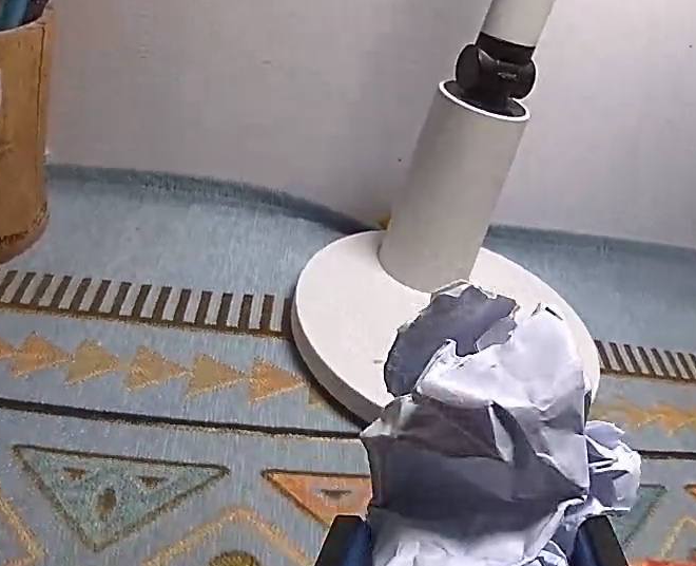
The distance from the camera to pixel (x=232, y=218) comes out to 378 mm.
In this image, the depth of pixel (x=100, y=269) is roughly 320 mm.
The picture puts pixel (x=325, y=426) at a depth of 267 mm.
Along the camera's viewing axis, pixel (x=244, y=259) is 351 mm out.
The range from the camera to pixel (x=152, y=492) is 223 mm.
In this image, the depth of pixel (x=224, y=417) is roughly 260 mm.
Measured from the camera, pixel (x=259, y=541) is 216 mm away.
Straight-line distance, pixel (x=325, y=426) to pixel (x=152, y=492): 79 mm.
